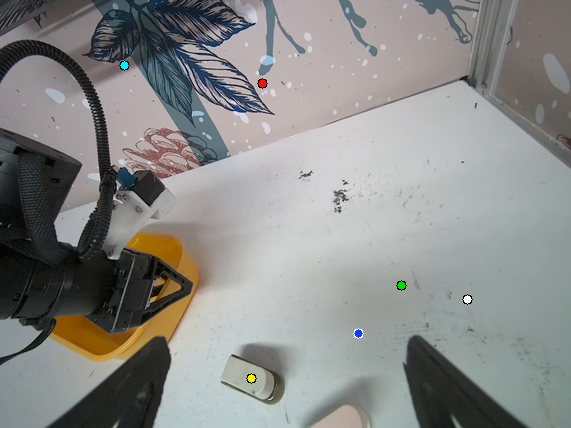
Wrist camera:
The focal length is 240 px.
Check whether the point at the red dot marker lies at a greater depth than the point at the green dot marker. Yes
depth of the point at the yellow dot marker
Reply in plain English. The point at the yellow dot marker is at a depth of 0.237 m.
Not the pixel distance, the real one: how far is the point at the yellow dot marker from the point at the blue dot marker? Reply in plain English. A straight line from the point at the yellow dot marker to the point at the blue dot marker would be 0.120 m long.
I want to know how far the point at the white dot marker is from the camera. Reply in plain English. The point at the white dot marker has a depth from the camera of 0.249 m.
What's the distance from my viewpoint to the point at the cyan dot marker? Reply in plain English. Relative to the camera, the point at the cyan dot marker sits at a depth of 0.483 m.
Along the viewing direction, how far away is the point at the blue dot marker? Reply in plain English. The image puts the point at the blue dot marker at a depth of 0.264 m.
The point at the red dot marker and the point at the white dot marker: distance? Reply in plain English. As the crow flies, the point at the red dot marker to the point at the white dot marker is 0.493 m.
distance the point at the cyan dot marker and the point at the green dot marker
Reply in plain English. The point at the cyan dot marker and the point at the green dot marker are 0.617 m apart.
